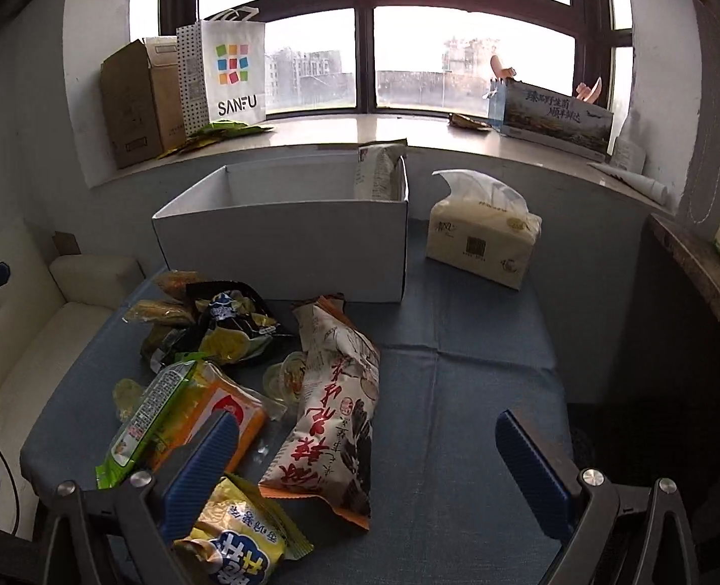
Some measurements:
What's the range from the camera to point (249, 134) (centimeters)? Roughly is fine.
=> The camera is 66cm from point (249, 134).
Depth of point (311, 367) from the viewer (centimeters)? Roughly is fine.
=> 24cm from the camera.
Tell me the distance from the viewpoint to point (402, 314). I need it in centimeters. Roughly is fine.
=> It's 33cm away.
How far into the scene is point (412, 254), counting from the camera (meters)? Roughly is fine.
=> Point (412, 254) sits about 0.42m away.
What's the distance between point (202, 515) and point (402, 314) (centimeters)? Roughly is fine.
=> That's roughly 27cm.
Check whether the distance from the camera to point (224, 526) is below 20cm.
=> yes
